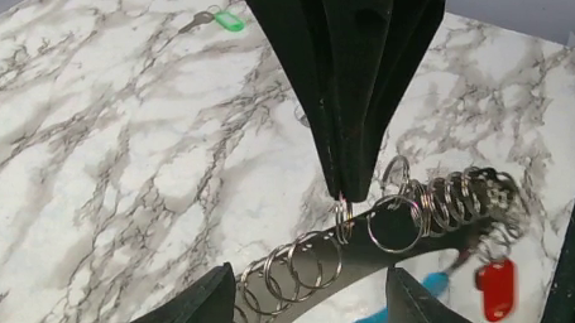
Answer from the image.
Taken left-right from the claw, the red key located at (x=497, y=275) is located 10.2 cm right.
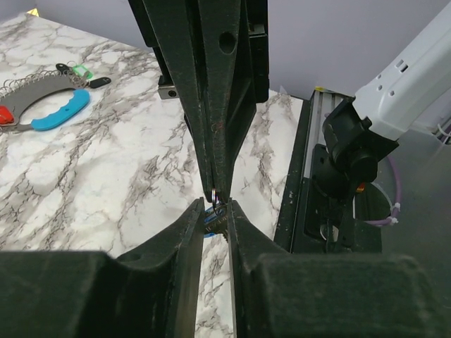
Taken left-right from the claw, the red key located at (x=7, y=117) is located 33.7 cm left.
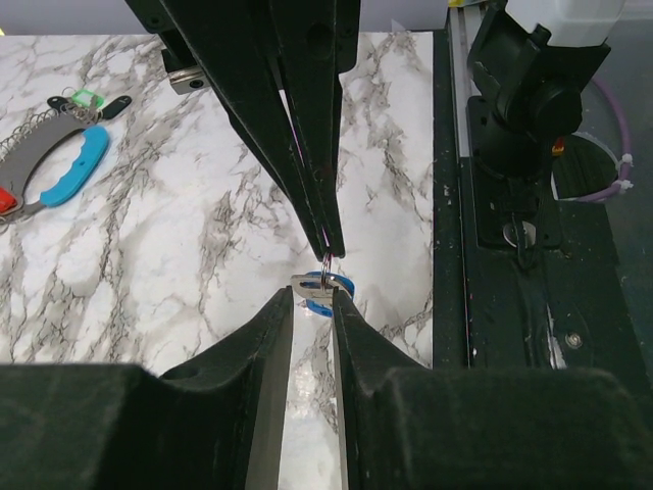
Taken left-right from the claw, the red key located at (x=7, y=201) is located 33.7 cm left.
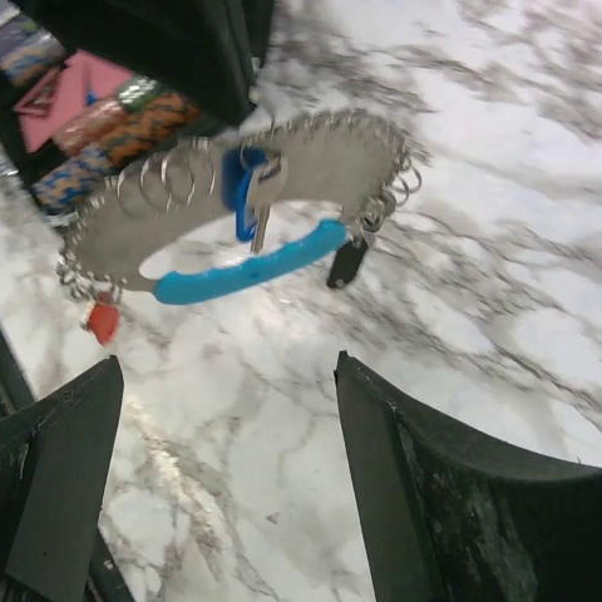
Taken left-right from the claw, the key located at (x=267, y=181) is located 1.5 cm right.
